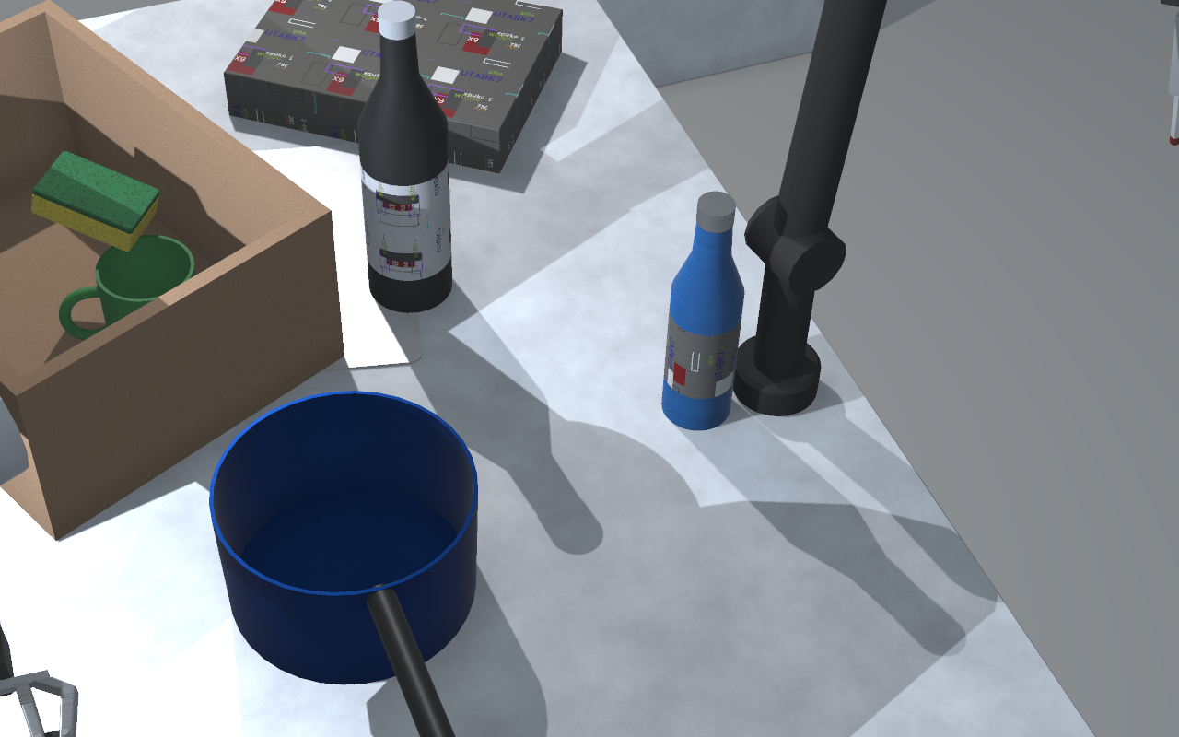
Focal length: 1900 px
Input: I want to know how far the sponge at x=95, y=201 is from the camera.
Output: Somewhere near 5.3 feet.
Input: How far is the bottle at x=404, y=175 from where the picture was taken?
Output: Roughly 5.2 feet.
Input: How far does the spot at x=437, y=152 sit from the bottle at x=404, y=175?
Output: About 0.1 feet, straight-line.
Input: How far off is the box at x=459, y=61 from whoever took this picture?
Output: The camera is 6.2 feet from the box at x=459, y=61.
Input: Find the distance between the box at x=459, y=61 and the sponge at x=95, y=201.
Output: I'd say 1.4 feet.
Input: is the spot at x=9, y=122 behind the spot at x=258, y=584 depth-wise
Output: yes
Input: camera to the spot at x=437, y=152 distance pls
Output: The spot at x=437, y=152 sits about 5.2 feet away.
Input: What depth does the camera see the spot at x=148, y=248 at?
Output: It's 5.4 feet away.
